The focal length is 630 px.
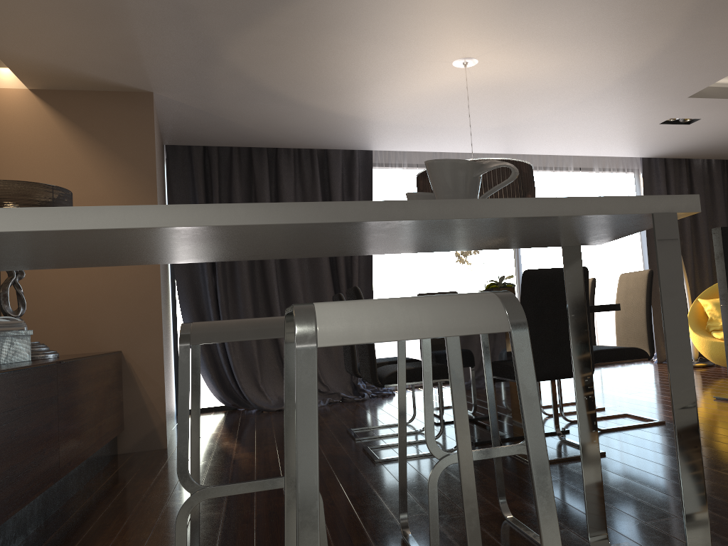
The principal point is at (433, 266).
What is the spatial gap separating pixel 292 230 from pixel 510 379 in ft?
7.37

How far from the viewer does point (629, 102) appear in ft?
17.9

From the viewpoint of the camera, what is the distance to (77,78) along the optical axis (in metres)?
4.14

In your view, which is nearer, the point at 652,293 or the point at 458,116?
the point at 458,116

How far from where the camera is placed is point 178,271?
5.92m

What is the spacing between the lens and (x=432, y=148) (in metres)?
6.50

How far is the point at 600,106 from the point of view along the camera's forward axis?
218 inches

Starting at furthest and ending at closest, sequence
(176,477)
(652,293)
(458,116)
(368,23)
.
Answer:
(652,293)
(458,116)
(368,23)
(176,477)

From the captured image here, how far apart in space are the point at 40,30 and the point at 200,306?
3.06 metres

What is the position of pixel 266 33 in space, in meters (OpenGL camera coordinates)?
(-0.98, 1.38, -3.70)

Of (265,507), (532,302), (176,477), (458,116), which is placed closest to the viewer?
(265,507)

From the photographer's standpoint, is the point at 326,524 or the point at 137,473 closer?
the point at 326,524

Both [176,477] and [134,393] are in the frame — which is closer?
[176,477]

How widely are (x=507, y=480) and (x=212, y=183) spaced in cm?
442

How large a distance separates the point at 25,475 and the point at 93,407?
1080 millimetres

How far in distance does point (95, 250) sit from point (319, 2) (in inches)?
97.7

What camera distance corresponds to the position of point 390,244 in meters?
1.63

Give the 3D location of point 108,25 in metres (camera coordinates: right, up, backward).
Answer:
(-1.80, 1.34, -3.48)

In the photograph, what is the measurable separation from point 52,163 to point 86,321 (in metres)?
1.10

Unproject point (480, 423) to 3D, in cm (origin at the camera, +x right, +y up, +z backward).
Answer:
(33, -109, -435)

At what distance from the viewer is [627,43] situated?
13.9 feet

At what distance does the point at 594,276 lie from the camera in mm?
7797

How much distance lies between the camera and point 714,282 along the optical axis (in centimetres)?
816
